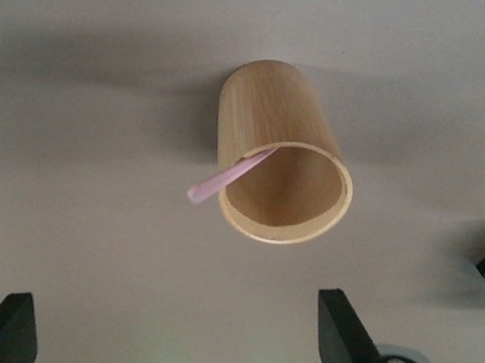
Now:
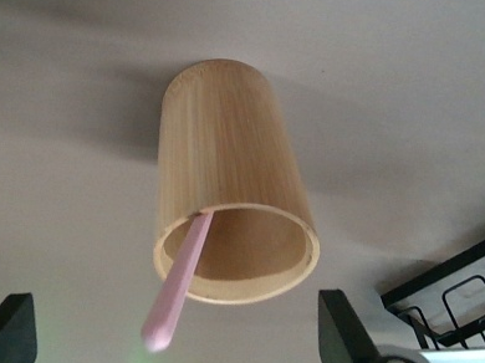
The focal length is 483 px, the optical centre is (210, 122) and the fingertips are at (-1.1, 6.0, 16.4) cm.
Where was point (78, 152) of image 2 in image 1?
[162, 164]
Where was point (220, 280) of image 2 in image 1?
[281, 226]
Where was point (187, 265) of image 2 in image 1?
[228, 177]
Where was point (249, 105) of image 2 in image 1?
[278, 83]
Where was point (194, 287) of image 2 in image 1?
[256, 231]
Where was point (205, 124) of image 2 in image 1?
[246, 105]
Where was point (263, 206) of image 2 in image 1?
[289, 143]
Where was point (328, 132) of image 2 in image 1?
[366, 105]
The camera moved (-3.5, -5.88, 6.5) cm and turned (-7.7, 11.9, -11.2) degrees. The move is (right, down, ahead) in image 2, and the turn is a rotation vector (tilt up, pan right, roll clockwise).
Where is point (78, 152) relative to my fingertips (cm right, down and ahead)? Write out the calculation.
In image 1: (162, 164)
Lens distortion: small
Without the rotation = (162, 164) rotated by (7.7, -11.9, 11.2) degrees = (56, 79)
Disparity in y = 79 - 152 = -73 px
Pixels from centre = 79 - 122 = -43 px
Depth = (focal length * move down - pixels from centre * move ahead) / disparity = (483 * (-5.88) - (-43) * 6.5) / (-73) = (-2840.04 - (-279.5)) / (-73) = -2560.54 / (-73) = 35.1 cm
Right of the camera = (x - centre x) * depth / focal length = (78 - 210) * 35.1 / 483 = -9.6 cm
Down from the camera = (y - centre y) * depth / focal length = (152 - 122) * 35.1 / 483 = 2.2 cm
From the fingertips = (right, down, depth) - fingertips = (-9.6, 2.2, 35.1) - (-1.1, 6.0, 16.4) = (-8.5, -3.8, 18.7) cm
Would closing now pinch that exact spot? no
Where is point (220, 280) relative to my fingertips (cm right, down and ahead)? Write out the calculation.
In image 1: (281, 226)
Lens distortion: small
Without the rotation = (281, 226) rotated by (7.7, -11.9, 11.2) degrees = (165, 161)
Disparity in y = 161 - 280 = -119 px
Pixels from centre = 161 - 122 = 39 px
Depth = (focal length * move down - pixels from centre * move ahead) / disparity = (483 * (-5.88) - 39 * 6.5) / (-119) = (-2840.04 - 253.5) / (-119) = -3093.54 / (-119) = 26.0 cm
Right of the camera = (x - centre x) * depth / focal length = (220 - 210) * 26.0 / 483 = 0.5 cm
Down from the camera = (y - centre y) * depth / focal length = (280 - 122) * 26.0 / 483 = 8.5 cm
From the fingertips = (right, down, depth) - fingertips = (0.5, 8.5, 26.0) - (-1.1, 6.0, 16.4) = (1.6, 2.5, 9.6) cm
Would closing now pinch that exact spot? no
